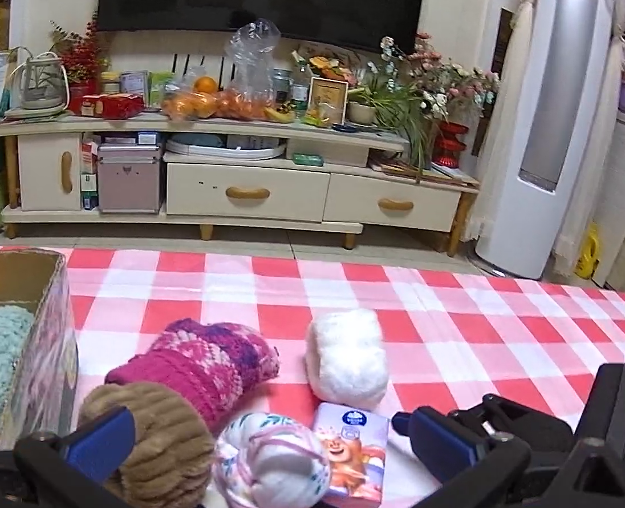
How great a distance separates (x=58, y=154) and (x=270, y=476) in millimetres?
1344

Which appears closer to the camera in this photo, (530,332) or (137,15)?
(530,332)

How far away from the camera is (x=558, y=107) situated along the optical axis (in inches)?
51.16

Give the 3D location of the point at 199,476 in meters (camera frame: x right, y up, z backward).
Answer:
(-0.051, -0.102, -0.172)

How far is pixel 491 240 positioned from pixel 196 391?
60.62 inches

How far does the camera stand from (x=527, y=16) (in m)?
1.253

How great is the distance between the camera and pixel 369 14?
1392mm

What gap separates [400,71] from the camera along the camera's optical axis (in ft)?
4.918

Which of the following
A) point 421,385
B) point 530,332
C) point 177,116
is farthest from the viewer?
point 177,116

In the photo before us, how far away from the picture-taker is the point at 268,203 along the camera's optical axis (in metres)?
1.390

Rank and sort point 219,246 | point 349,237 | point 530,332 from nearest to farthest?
point 530,332, point 219,246, point 349,237

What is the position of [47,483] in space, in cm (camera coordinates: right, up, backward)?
(-5.3, -4.4, -6.4)

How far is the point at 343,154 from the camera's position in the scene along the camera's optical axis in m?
1.428

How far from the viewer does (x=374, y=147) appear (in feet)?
4.605

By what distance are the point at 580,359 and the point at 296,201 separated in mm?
1092

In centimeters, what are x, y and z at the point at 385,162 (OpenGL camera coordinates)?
(26.1, 32.6, -147.9)

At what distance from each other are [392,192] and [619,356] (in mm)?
1084

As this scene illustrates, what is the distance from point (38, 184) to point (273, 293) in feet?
3.898

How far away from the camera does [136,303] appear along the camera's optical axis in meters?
0.373

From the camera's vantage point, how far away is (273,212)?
4.619ft

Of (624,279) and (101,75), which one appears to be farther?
(624,279)

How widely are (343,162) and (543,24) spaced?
0.937 metres

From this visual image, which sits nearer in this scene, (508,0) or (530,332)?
(530,332)
